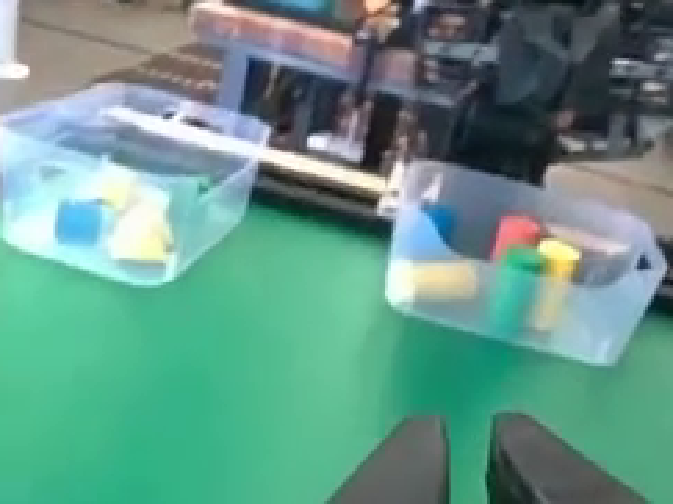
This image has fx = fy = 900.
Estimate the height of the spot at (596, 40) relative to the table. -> approx. 216 millimeters
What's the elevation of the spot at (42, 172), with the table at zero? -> approx. 60 millimeters
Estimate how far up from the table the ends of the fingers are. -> approx. 223 millimeters
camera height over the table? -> approx. 284 millimeters
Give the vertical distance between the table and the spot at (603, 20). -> approx. 228 millimeters
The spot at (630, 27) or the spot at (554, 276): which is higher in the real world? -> the spot at (630, 27)
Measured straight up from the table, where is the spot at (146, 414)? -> approx. 0 millimeters
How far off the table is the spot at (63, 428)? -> approx. 0 millimeters
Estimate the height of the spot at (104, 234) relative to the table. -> approx. 28 millimeters
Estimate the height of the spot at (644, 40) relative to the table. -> approx. 221 millimeters
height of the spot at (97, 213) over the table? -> approx. 42 millimeters
